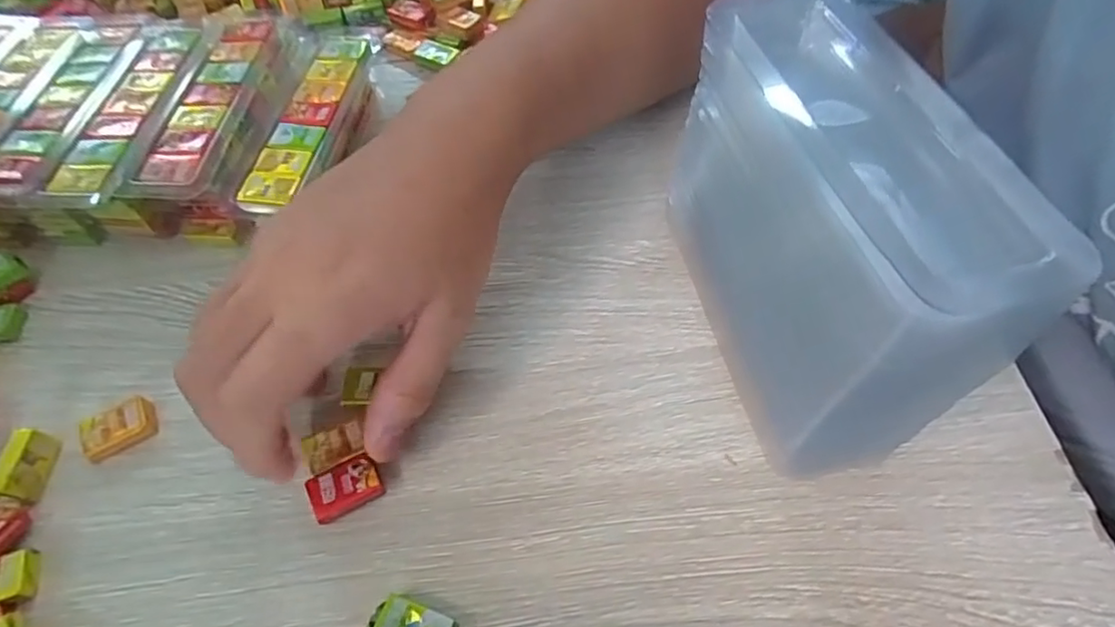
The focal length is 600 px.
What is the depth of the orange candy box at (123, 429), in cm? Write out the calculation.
Edge pixels: (81, 446), (156, 409)
Physical span ≈ 3.4 cm
Apparent span = √((156 − 81)² + (446 − 409)²) = 84 px
Distance = focal length × physical span ÷ apparent span = 600 × 3.4 ÷ 84 = 24.3 cm
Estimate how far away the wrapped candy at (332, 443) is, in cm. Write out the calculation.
Edge pixels: (303, 458), (363, 435)
Physical span ≈ 2.5 cm
Apparent span = √((363 − 303)² + (458 − 435)²) = 64 px
Distance = focal length × physical span ÷ apparent span = 600 × 2.5 ÷ 64 = 23.4 cm
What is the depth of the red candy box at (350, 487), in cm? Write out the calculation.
Edge pixels: (309, 504), (378, 470)
Physical span ≈ 2.9 cm
Apparent span = √((378 − 309)² + (504 − 470)²) = 77 px
Distance = focal length × physical span ÷ apparent span = 600 × 2.9 ÷ 77 = 22.6 cm
